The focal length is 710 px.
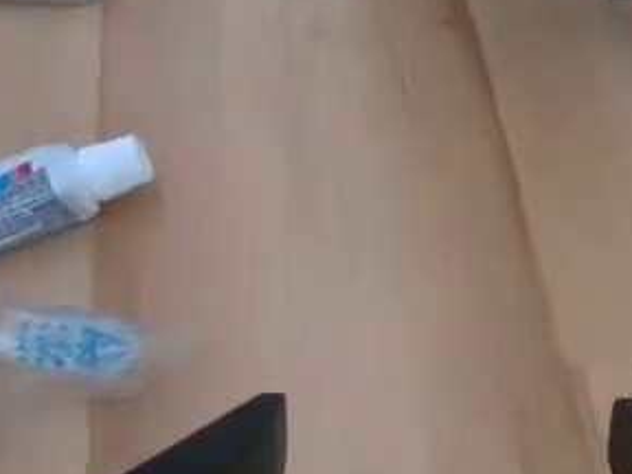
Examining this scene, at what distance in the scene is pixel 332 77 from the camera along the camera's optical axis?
26.3cm

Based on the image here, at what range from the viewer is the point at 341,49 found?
269mm

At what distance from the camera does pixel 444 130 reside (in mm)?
248

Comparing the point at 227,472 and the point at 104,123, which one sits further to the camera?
the point at 104,123

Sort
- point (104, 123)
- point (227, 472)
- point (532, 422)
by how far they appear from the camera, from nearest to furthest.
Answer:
point (227, 472), point (532, 422), point (104, 123)

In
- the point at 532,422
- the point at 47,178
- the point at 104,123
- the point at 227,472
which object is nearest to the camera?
the point at 227,472

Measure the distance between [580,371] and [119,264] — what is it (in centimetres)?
14.5

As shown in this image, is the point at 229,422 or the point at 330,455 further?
the point at 330,455

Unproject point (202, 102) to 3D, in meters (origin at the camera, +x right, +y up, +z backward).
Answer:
(-0.039, 0.047, -0.261)

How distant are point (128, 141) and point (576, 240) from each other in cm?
14.4

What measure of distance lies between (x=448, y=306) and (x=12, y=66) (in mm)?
179

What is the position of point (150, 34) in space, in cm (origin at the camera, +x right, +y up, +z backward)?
(-6.0, 7.4, -27.9)

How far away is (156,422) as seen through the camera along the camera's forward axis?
0.669 feet

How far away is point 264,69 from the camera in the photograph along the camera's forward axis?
0.874ft

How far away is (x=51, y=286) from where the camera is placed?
22.8 cm

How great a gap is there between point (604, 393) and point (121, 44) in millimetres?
207

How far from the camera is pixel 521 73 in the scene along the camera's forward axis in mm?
259

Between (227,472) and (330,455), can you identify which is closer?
(227,472)

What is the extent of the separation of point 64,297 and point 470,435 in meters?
0.129

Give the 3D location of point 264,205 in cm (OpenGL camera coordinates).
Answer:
(-1.6, 1.0, -23.8)

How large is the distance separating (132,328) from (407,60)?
136 mm

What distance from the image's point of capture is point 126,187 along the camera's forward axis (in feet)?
0.765

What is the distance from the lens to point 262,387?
0.207 meters
